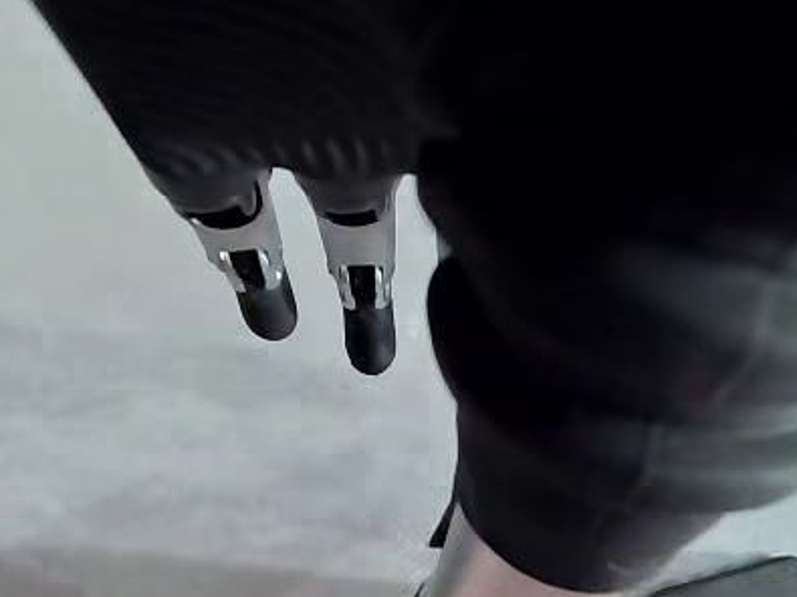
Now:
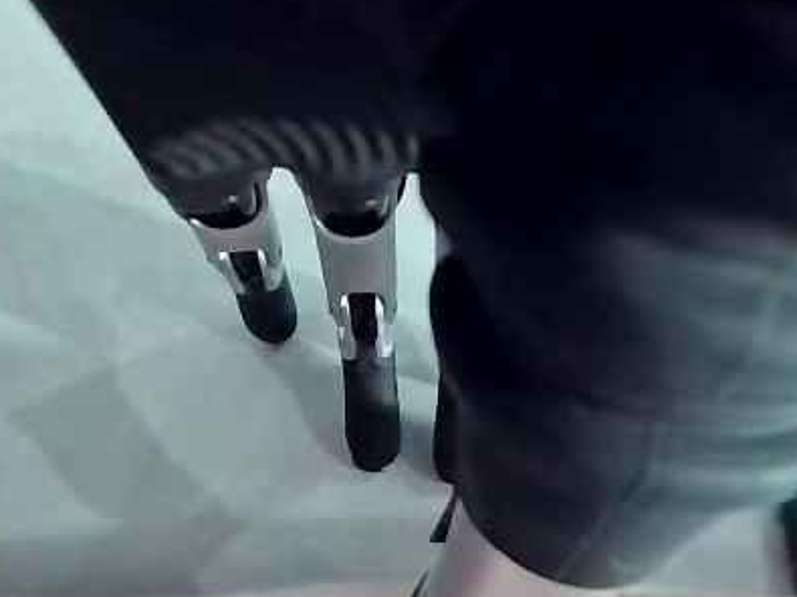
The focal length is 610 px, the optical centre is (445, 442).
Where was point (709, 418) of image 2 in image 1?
on the gripper
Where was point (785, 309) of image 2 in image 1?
on the gripper
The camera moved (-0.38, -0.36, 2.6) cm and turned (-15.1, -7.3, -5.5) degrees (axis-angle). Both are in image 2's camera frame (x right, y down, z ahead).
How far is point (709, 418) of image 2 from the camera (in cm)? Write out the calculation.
In image 1: it moves with the camera, so can't triangulate
Estimated depth: about 6.8 cm
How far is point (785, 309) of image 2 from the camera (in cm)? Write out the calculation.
In image 1: it moves with the camera, so can't triangulate
Estimated depth: about 5.9 cm
